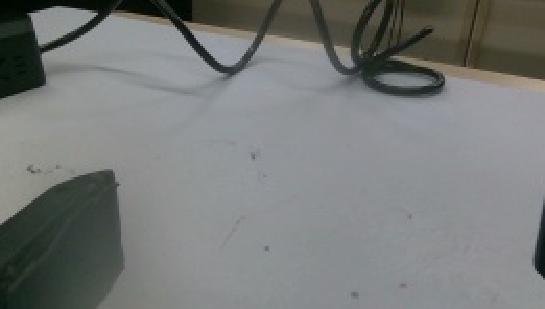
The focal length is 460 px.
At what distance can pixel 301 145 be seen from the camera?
0.979 feet

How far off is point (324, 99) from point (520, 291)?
0.216 m

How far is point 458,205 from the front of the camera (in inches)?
9.40

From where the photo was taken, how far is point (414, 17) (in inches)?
56.49

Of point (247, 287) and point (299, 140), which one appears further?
point (299, 140)

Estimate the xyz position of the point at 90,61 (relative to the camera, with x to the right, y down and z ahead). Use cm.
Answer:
(-17.4, -8.9, 44.1)

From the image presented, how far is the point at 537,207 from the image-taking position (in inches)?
9.34

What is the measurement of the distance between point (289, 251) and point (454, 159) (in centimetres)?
13.5

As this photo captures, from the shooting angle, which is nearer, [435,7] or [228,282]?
[228,282]

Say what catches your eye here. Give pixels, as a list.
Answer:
- cable [268,17]

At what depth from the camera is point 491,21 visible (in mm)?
1333

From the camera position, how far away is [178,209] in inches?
9.32

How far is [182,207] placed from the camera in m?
0.238

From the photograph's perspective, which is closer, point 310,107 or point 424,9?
point 310,107

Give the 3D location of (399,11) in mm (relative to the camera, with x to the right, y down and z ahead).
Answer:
(411, -461, 1449)

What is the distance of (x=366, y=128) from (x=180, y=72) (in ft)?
0.619

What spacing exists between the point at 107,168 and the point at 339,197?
0.450 ft

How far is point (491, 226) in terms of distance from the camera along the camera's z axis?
8.80 inches
